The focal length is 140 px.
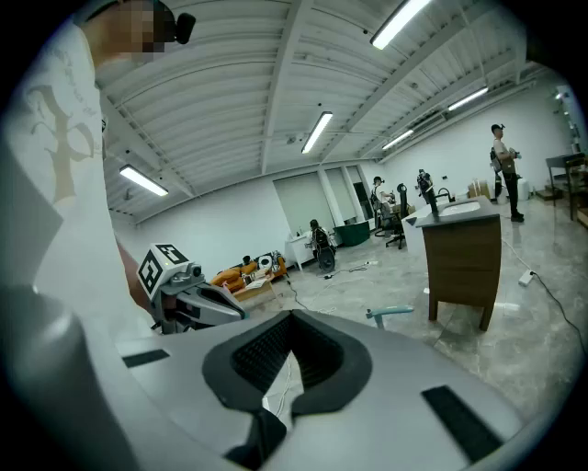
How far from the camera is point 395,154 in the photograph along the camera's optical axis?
388.5 centimetres

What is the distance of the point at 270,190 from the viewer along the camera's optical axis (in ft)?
11.883

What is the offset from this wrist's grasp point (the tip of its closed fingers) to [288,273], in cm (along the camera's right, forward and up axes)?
(-12.9, 326.5, -75.1)

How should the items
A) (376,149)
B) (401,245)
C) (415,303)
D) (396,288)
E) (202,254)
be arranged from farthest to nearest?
(376,149)
(202,254)
(401,245)
(396,288)
(415,303)

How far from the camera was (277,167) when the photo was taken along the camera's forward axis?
3.502 metres

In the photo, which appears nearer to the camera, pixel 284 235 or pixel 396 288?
pixel 396 288

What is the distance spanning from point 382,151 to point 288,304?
6032mm

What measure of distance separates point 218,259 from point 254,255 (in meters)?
0.903

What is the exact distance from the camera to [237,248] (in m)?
3.322

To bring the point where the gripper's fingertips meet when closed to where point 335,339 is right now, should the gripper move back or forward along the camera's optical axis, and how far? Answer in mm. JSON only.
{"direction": "back", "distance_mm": 44}

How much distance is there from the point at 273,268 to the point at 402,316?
249.4 cm

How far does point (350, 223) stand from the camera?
4.437m

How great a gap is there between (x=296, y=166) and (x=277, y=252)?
2.453 meters

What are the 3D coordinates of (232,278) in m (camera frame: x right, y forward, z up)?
(-0.856, 1.839, -0.525)

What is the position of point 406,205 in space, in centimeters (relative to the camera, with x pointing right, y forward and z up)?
(217.3, 220.0, 68.3)

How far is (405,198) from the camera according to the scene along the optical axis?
215.2 cm

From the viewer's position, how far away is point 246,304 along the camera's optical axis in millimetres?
2307

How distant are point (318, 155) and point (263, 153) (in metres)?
1.944

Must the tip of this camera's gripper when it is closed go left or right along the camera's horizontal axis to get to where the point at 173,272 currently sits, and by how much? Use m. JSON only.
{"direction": "left", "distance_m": 0.190}

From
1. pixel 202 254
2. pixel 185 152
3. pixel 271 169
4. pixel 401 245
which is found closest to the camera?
pixel 185 152

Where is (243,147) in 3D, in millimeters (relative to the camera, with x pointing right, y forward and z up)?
(-995, 2397, 1876)

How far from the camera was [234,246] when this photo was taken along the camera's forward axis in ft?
10.844

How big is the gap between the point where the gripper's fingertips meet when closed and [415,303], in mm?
1484

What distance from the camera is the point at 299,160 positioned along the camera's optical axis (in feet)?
12.071

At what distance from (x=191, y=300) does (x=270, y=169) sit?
3.873 metres

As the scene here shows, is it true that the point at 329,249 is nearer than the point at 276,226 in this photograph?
Yes

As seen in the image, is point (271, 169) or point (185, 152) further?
point (271, 169)
